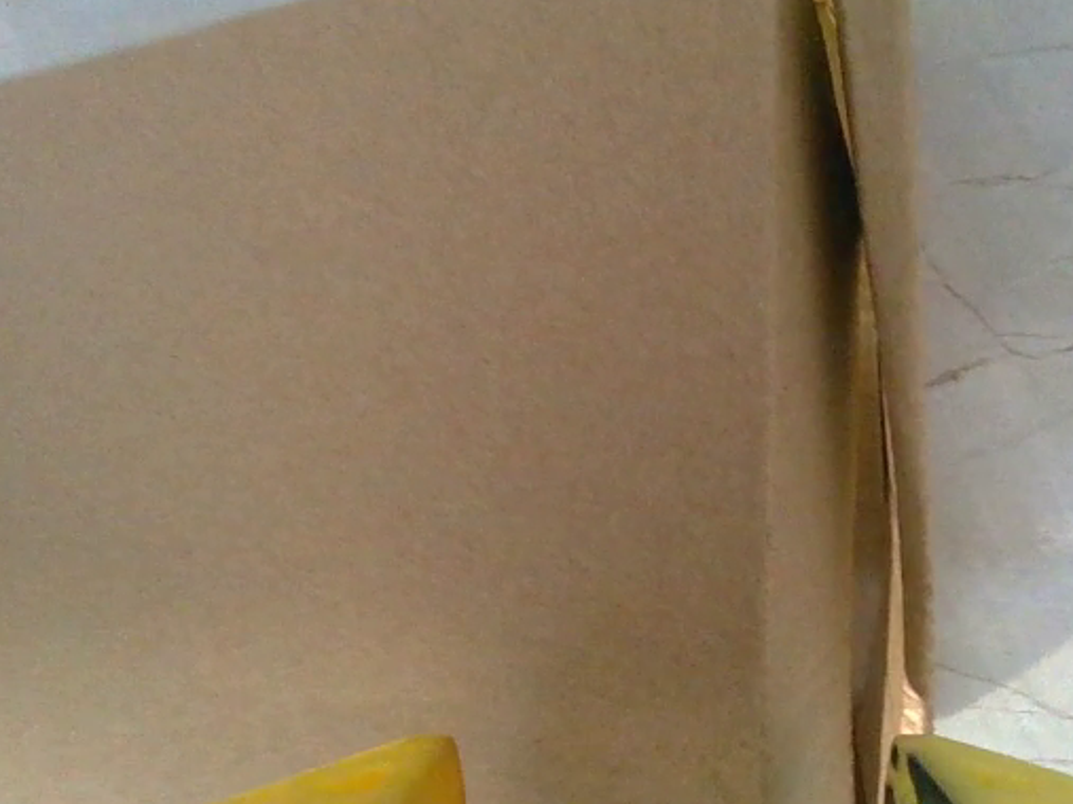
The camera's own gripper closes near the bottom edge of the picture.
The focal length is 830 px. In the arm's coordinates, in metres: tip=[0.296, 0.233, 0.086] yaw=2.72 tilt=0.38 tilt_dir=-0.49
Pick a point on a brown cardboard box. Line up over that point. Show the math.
Brown cardboard box: at (426, 335)
Going straight down, the gripper lands at: (753, 623)
Error right in the picture ≈ -0.062 m
Error up in the picture ≈ 0.034 m
Picture right, in the arm's axes = (cos(yaw), sin(yaw)) = (cos(2.72), sin(2.72)) = (-0.912, 0.409)
Picture up, in the arm's axes = (-sin(yaw), cos(yaw)) = (-0.409, -0.912)
Move = error right × picture right + error up × picture up = -0.062 × (-0.912, 0.409) + 0.034 × (-0.409, -0.912) = (0.043, -0.056) m
Goal = tip + move = (0.296, 0.233) + (0.043, -0.056) = (0.339, 0.177) m
Distance to move = √(0.043² + (-0.056)²) = 0.071 m
Lined up already (within 0.02 m)? 0.071 ≥ 0.02, so no
